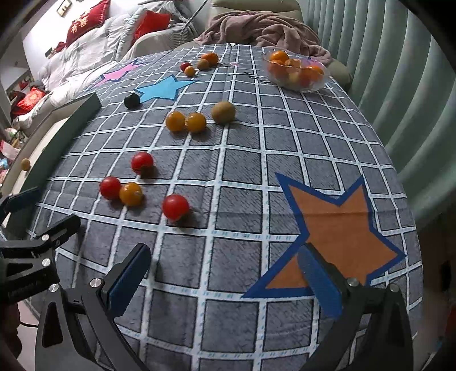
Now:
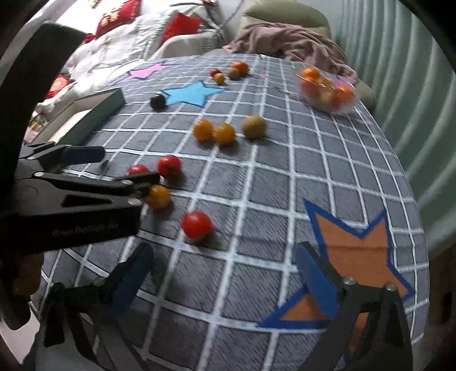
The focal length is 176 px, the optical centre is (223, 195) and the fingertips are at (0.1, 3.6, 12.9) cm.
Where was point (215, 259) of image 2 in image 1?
[196, 237]
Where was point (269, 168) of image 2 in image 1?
[240, 148]
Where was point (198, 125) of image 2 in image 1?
[169, 118]
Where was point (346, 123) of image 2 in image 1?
[318, 100]
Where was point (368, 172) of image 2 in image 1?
[341, 143]
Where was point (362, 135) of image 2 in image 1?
[334, 109]
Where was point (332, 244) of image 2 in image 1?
[309, 212]
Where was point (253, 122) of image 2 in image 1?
[222, 108]
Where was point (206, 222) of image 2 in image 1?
[184, 203]
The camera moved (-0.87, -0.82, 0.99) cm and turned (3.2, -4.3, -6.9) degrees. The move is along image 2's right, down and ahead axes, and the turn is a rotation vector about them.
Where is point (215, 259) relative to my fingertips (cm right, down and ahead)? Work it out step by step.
In image 1: (196, 237)
Lens distortion: too large to triangulate
Estimated depth ≈ 11.1 cm
Right of the camera ≈ -0.6 cm
Down from the camera ≈ 4.3 cm
Offset = (right, down, depth) - fingertips = (-0.6, 4.3, 11.1) - (0.1, 3.6, 12.9) = (-0.7, 0.7, -1.8) cm
Between the fingers? yes
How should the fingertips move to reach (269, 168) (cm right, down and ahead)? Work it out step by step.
In image 1: (240, 148)
Lens distortion: too large to triangulate
Estimated depth ≈ 15.6 cm
Right of the camera = (x - centre x) * depth / focal length = (269 - 223) * 15.6 / 176 = 4.1 cm
Down from the camera = (y - centre y) * depth / focal length = (168 - 195) * 15.6 / 176 = -2.4 cm
Offset = (right, down, depth) - fingertips = (4.1, -2.4, 15.6) - (0.1, 3.6, 12.9) = (4.0, -6.0, 2.7) cm
Between the fingers? no
